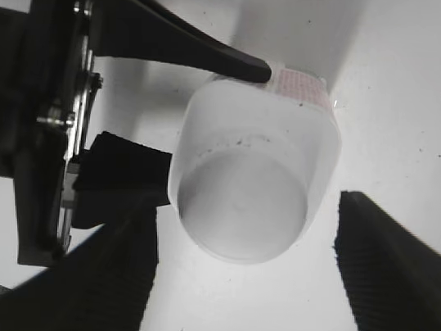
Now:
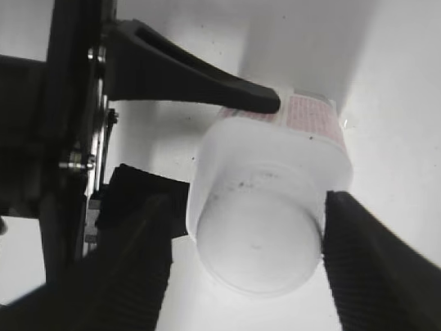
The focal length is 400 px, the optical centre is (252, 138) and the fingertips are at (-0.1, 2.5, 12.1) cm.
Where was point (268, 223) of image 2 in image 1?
[254, 186]
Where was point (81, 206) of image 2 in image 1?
[59, 170]
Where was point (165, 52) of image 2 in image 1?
[156, 11]
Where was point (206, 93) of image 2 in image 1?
[197, 58]
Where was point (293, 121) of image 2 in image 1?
[283, 90]
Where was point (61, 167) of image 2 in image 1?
[39, 122]
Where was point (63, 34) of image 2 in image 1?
out of view
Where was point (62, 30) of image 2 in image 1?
out of view
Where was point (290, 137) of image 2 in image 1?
[279, 102]
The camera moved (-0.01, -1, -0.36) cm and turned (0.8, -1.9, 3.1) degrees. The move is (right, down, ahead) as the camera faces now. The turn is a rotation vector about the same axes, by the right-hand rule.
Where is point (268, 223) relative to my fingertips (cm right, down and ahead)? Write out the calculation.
In image 1: (254, 186)
Lens distortion: small
Without the rotation = (254, 186) rotated by (-0.8, 1.9, -3.1) degrees = (270, 191)
Parallax in y = 191 - 223 = -32 px
Pixels from centre = 191 - 138 = 53 px
Depth = (focal length × move down - pixels from centre × move ahead) / parallax = (400 × (-1) - 53 × (-0.36)) / (-32) = (-400 - (-19.08)) / (-32) = -380.92 / (-32) = 11.9 cm
Right of the camera = (x - centre x) × depth / focal length = (268 - 252) × 11.9 / 400 = 0.5 cm
Down from the camera = (y - centre y) × depth / focal length = (223 - 138) × 11.9 / 400 = 2.5 cm
From the fingertips = (right, down, depth) - fingertips = (0.5, 2.5, 11.9) - (-0.1, 2.5, 12.1) = (0.6, 0.0, -0.2) cm
Between the fingers? yes
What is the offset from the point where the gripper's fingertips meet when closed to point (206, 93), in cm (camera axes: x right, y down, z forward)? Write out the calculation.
In image 1: (197, 58)
Lens distortion: small
Without the rotation = (197, 58) rotated by (-0.8, 1.9, -3.1) degrees = (207, 67)
Parallax in y = 67 - 93 = -26 px
Pixels from centre = 67 - 138 = -71 px
Depth = (focal length × move down - pixels from centre × move ahead) / parallax = (400 × (-1) - (-71) × (-0.36)) / (-26) = (-400 - 25.56) / (-26) = -425.56 / (-26) = 16.4 cm
Right of the camera = (x - centre x) × depth / focal length = (206 - 252) × 16.4 / 400 = -1.9 cm
Down from the camera = (y - centre y) × depth / focal length = (93 - 138) × 16.4 / 400 = -1.8 cm
From the fingertips = (right, down, depth) - fingertips = (-1.9, -1.8, 16.4) - (-0.1, 2.5, 12.1) = (-1.8, -4.3, 4.3) cm
Between the fingers? no
